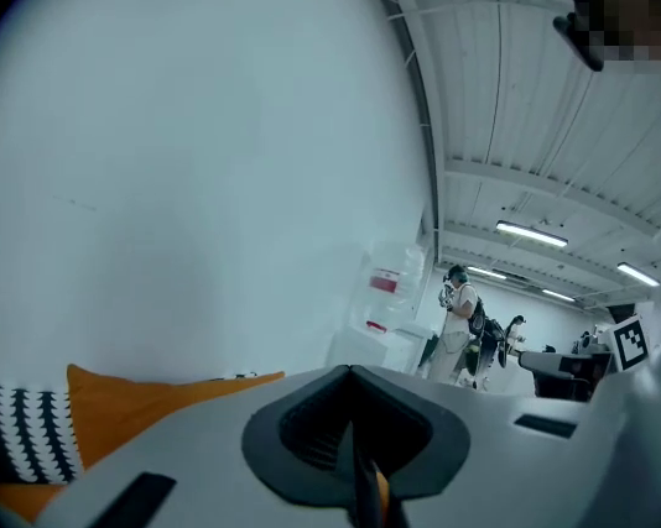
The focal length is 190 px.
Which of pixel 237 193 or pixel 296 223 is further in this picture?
pixel 296 223

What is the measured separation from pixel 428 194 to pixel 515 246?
7.286 feet

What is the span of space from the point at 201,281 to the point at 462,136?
2485 mm

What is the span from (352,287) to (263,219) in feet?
2.244

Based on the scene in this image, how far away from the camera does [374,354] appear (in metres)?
0.783

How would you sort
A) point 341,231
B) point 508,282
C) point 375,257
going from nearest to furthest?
point 341,231
point 375,257
point 508,282

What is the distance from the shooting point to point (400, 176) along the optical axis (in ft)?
4.375

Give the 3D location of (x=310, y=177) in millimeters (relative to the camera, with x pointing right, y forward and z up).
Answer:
(-74, 625, 301)

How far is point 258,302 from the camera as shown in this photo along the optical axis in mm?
569

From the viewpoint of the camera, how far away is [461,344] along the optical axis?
1.528 metres

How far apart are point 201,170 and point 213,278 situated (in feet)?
0.846

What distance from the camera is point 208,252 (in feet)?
1.367

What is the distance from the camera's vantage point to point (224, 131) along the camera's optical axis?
365mm

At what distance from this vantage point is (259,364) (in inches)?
24.12

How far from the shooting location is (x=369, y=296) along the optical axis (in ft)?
3.048

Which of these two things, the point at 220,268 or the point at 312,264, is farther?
the point at 312,264

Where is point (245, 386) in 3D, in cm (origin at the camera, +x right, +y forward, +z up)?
(-22.1, 40.5, -30.6)

